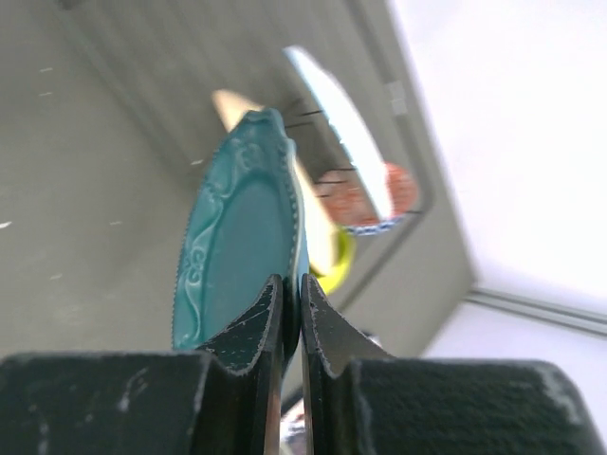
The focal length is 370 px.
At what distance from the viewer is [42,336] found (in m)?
0.345

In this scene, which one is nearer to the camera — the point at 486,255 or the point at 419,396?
the point at 419,396

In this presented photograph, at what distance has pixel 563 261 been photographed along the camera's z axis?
2.066 ft

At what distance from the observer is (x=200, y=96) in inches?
16.27

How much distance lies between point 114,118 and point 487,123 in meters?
0.527

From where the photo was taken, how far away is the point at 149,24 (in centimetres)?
37.6

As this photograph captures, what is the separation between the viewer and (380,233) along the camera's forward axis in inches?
23.77

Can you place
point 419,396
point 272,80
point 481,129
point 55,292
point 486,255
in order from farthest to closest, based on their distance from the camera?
point 486,255 > point 481,129 > point 272,80 > point 55,292 > point 419,396

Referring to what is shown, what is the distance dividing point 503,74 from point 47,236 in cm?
59.5

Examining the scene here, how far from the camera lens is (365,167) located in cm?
31.7

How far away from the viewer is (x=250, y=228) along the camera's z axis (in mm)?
185

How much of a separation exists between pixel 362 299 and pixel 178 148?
0.358 m

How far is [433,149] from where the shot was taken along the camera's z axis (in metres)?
0.669

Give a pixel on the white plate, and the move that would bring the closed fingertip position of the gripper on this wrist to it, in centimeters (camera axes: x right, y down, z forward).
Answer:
(341, 124), offset (3.5, -10.6, 15.3)

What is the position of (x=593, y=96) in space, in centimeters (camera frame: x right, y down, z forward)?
(36.5, -16.9, 46.2)

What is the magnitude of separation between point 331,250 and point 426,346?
1.413 feet

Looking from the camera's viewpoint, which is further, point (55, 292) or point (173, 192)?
point (173, 192)

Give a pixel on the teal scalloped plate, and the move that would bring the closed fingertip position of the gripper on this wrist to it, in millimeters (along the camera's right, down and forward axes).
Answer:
[238,250], offset (-29, -10, 41)

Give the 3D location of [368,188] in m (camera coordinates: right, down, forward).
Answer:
(0.056, -0.037, 0.322)
